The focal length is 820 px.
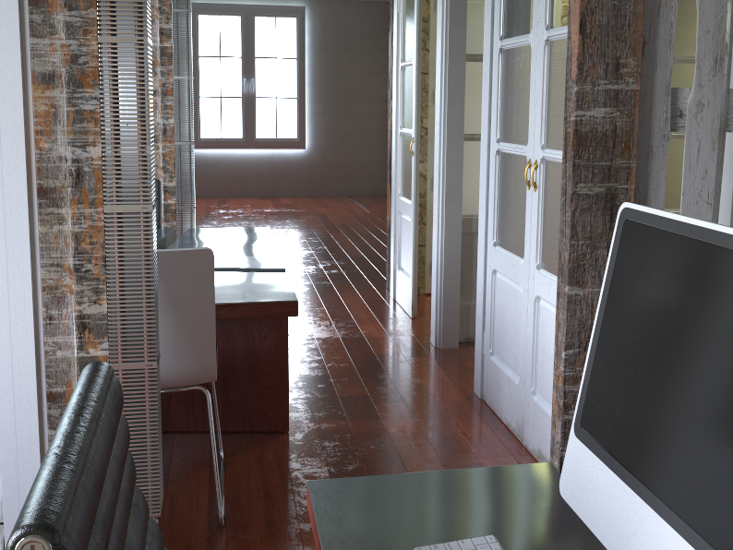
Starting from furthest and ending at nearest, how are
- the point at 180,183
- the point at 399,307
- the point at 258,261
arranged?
the point at 399,307 > the point at 180,183 > the point at 258,261

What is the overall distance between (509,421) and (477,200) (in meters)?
1.50

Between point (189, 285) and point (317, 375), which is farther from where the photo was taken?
point (317, 375)

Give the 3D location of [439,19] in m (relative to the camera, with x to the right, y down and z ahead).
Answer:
(0.39, -1.35, 4.25)

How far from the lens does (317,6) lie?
1127cm

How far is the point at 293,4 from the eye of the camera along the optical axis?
11209 millimetres

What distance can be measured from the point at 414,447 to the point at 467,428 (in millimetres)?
301

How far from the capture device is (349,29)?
37.4 ft

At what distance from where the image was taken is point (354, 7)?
11.4 metres

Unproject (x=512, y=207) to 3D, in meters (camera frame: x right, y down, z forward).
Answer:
(0.60, -0.28, 3.35)

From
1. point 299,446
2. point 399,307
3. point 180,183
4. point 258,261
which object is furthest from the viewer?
point 399,307

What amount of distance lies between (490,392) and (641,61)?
1951 mm

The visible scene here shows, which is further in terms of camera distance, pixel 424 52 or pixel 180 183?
pixel 424 52

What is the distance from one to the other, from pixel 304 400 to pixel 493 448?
3.07ft

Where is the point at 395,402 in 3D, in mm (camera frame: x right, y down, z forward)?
(133, 577, 3757)

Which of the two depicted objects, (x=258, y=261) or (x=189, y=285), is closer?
(x=189, y=285)

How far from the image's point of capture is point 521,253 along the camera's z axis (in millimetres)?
3278

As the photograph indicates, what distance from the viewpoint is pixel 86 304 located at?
6.66 feet

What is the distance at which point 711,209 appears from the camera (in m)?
2.22

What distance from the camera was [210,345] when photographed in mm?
2544

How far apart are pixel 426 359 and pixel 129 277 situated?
2555mm

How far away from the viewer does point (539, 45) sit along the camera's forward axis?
2958 mm

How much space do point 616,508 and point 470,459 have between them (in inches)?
86.9
